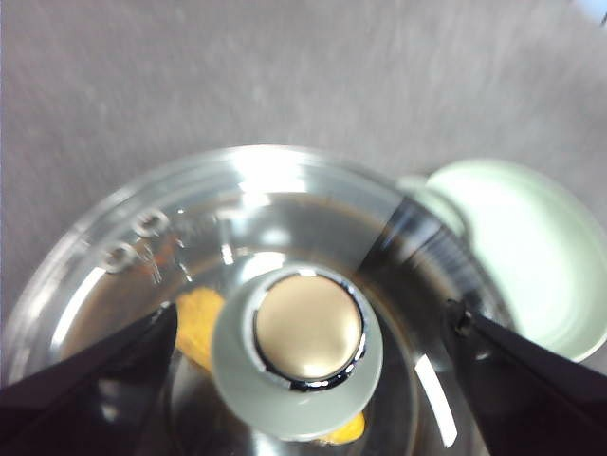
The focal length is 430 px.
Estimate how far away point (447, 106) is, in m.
0.516
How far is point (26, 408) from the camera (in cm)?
7.2
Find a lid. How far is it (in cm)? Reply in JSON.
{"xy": [281, 247], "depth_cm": 28.6}
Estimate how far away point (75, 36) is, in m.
0.479
